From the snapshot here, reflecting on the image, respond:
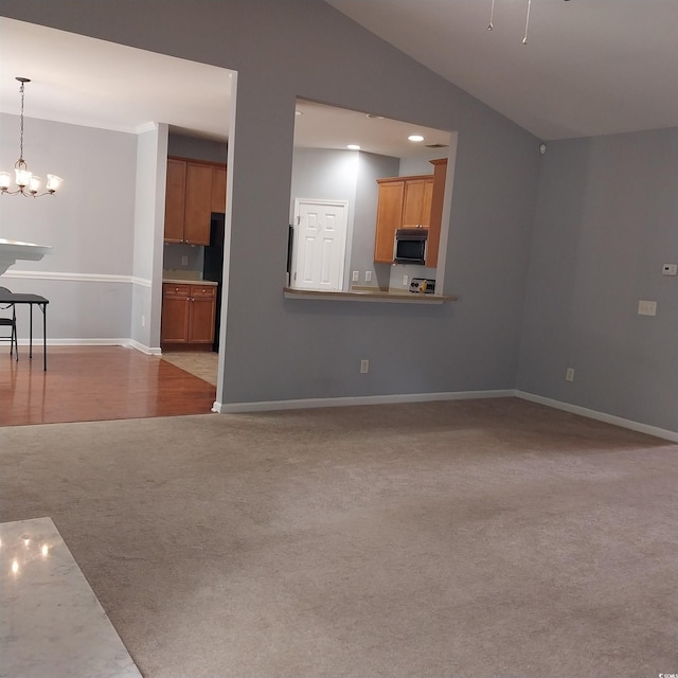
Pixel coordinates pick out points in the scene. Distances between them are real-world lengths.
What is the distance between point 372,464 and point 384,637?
1.85 meters

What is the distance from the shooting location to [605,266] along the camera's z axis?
5719 mm

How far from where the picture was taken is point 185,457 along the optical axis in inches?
152

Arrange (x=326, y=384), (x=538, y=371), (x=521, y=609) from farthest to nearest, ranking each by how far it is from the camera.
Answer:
(x=538, y=371) → (x=326, y=384) → (x=521, y=609)

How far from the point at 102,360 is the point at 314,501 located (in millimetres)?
4104

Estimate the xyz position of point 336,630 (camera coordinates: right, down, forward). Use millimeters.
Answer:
(-9, 1002, 2188)

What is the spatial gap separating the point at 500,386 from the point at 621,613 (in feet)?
13.4

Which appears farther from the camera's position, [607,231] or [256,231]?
[607,231]

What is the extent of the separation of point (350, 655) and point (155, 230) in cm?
580

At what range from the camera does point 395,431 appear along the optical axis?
4.80 m

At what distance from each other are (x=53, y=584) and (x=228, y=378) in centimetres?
265

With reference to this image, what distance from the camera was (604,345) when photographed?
18.8 feet

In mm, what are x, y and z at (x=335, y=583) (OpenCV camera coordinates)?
(-15, 964, 2516)

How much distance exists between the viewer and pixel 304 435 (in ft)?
14.8

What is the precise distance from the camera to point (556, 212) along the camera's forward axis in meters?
6.13

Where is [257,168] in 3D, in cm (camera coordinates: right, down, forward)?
(-61, -127, 477)

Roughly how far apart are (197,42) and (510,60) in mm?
2363

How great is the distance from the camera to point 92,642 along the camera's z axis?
78.9 inches

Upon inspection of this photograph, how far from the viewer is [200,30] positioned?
4.40 m

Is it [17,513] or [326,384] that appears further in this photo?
[326,384]

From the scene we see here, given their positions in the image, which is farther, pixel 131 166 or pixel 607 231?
pixel 131 166

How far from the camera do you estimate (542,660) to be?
2102mm

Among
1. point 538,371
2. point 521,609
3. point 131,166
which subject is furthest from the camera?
point 131,166
